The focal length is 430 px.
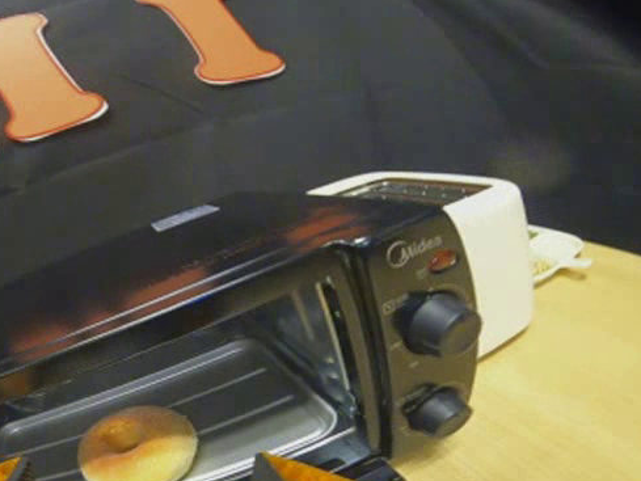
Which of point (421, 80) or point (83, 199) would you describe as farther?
point (421, 80)

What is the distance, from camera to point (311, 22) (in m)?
0.706

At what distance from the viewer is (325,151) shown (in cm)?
74.6

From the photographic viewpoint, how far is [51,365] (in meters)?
0.121

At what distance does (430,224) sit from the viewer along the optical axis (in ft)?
0.572

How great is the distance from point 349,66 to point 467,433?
0.708 m

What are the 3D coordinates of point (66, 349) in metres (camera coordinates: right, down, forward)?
(-0.086, 0.042, 0.124)

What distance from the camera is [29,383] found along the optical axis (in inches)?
4.60

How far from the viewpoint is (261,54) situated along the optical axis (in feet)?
2.198

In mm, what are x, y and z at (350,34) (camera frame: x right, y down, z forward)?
(107, -452, 746)

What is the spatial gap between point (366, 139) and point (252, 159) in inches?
9.10

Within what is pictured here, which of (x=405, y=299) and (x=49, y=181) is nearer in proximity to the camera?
(x=405, y=299)

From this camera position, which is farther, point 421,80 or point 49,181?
point 421,80

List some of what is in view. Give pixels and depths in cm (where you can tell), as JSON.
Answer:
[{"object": "grey tray", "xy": [261, 405]}, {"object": "black toaster oven", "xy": [209, 327]}, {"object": "round browned bagel", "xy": [138, 450]}, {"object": "black cloth wall", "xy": [405, 64], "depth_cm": 80.9}, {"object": "pale wood-grain table", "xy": [549, 444]}, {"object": "white toaster", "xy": [477, 235], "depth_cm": 31.8}]

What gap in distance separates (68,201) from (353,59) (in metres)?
0.590

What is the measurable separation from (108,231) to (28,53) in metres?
0.359

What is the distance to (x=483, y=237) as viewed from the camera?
0.322 m

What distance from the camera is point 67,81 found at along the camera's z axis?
1.722 ft
